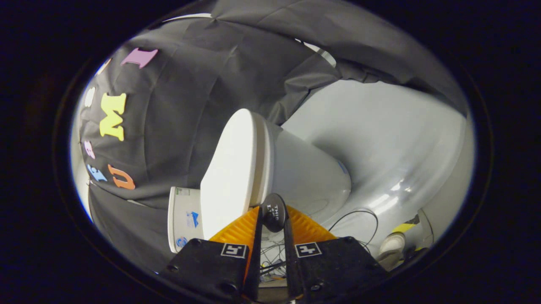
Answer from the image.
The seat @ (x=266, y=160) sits 18 centimetres from the camera.
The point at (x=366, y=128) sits 41 centimetres from the camera.
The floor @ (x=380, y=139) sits 36 centimetres from the camera.
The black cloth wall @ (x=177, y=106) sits 61 centimetres from the camera.
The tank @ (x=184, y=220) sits 37 centimetres from the camera.
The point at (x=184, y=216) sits 38 centimetres from the camera.
